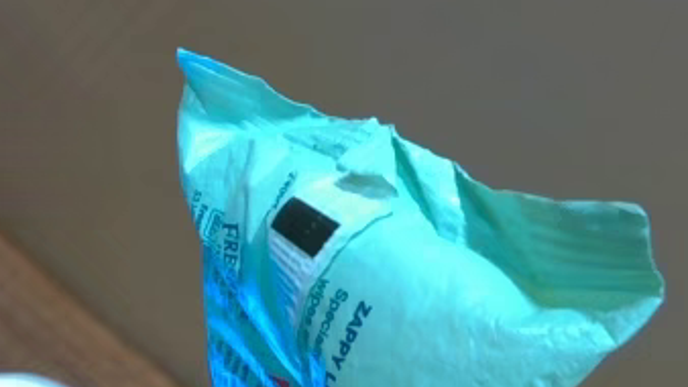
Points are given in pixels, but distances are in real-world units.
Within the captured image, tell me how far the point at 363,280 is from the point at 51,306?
0.788ft

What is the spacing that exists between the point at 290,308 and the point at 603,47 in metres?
0.149

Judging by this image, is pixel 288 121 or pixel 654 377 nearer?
pixel 288 121

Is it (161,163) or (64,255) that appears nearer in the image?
(161,163)

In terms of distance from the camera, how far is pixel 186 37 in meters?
0.225

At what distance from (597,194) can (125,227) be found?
17.9 cm

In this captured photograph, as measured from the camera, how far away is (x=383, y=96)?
21.7 centimetres

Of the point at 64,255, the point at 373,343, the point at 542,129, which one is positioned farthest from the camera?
the point at 64,255

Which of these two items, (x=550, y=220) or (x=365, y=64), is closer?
(x=550, y=220)

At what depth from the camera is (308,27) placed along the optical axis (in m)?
0.213

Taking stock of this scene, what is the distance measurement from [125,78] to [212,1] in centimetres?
4.6

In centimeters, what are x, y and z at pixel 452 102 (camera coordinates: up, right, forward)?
(2.9, 3.5, 21.3)

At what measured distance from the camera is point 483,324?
74 millimetres

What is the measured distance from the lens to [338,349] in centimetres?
7.7

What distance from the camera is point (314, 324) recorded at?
0.081m

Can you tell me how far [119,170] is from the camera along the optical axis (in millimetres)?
255

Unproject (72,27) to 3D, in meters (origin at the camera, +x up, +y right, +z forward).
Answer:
(0.057, -0.093, 0.233)

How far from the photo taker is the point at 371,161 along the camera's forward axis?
94 mm

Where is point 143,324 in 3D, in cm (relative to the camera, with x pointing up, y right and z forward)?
(-5.7, -8.6, 29.0)

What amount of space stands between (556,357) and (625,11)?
5.76 inches

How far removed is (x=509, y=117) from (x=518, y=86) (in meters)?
0.010

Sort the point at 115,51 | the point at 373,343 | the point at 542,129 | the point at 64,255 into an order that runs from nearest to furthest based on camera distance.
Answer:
the point at 373,343, the point at 542,129, the point at 115,51, the point at 64,255

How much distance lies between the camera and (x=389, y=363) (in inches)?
2.91
